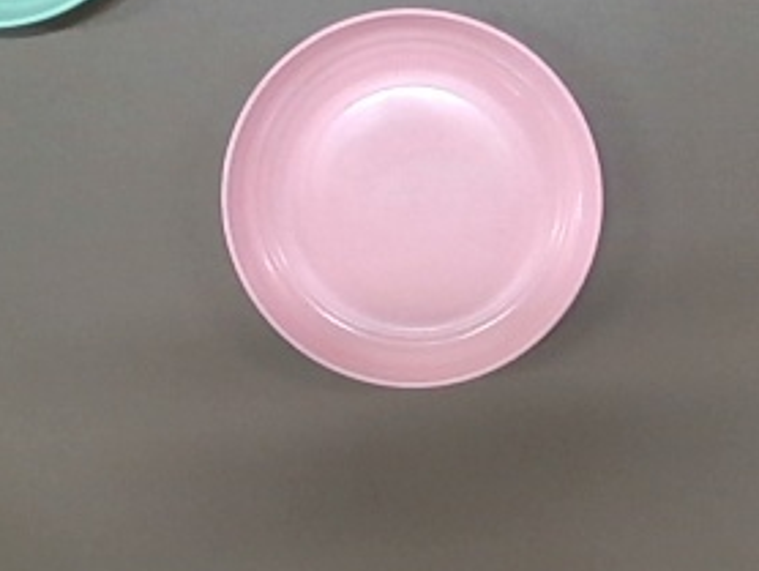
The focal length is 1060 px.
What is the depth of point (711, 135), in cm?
56.4
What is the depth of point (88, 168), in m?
0.575
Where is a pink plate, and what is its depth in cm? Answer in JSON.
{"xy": [410, 162], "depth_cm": 56.7}
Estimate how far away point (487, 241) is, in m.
0.572
